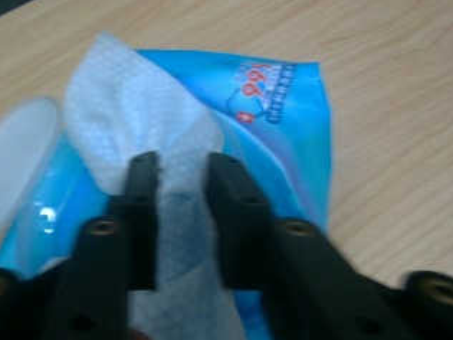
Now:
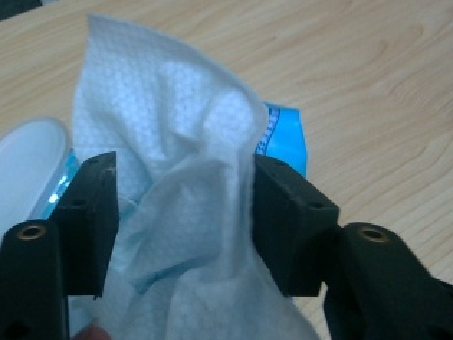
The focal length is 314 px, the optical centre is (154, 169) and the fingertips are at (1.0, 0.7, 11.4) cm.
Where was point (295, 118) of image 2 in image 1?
[314, 72]
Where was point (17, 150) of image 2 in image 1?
[10, 131]
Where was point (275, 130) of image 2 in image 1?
[290, 86]
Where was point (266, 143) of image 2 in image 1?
[281, 102]
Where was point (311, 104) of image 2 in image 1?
[337, 65]
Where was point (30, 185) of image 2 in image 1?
[21, 165]
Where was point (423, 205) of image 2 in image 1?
out of view
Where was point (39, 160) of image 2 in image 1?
[32, 139]
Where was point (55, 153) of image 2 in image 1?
[47, 129]
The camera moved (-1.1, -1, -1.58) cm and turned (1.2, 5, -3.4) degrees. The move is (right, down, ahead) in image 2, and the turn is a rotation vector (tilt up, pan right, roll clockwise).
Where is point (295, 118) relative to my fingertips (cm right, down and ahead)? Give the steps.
In image 1: (314, 72)
Lens distortion: small
With the camera's turn undone = (314, 72) rotated by (-1.2, -5, 3.4) degrees = (285, 91)
Disparity in y = 91 - 118 = -27 px
Pixels from centre = 91 - 169 = -78 px
Depth = (focal length * move down - pixels from centre * move ahead) / disparity = (314 * (-1) - (-78) * (-1.58)) / (-27) = (-314 - 123.24) / (-27) = -437.24 / (-27) = 16.2 cm
Right of the camera = (x - centre x) * depth / focal length = (295 - 154) * 16.2 / 314 = 7.3 cm
Down from the camera = (y - centre y) * depth / focal length = (118 - 169) * 16.2 / 314 = -2.6 cm
From the fingertips = (right, down, depth) - fingertips = (7.3, -2.6, 16.2) - (1.0, 0.7, 11.4) = (6.3, -3.3, 4.8) cm
Between the fingers? no
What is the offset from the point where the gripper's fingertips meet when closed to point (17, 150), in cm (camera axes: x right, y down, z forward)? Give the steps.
In image 1: (10, 131)
Lens distortion: small
With the camera's turn undone = (10, 131) rotated by (-1.2, -5, 3.4) degrees = (-22, 126)
Disparity in x = -22 - 17 = -39 px
Pixels from centre = -22 - 154 = -176 px
Depth = (focal length * move right - pixels from centre * move ahead) / disparity = (314 * (-1.1) - (-176) * (-1.58)) / (-39) = (-345.4 - 278.08) / (-39) = -623.48 / (-39) = 16.0 cm
Right of the camera = (x - centre x) * depth / focal length = (17 - 154) * 16.0 / 314 = -7.0 cm
Down from the camera = (y - centre y) * depth / focal length = (150 - 169) * 16.0 / 314 = -1.0 cm
From the fingertips = (right, down, depth) - fingertips = (-7.0, -1.0, 16.0) - (1.0, 0.7, 11.4) = (-8.0, -1.7, 4.6) cm
Between the fingers? no
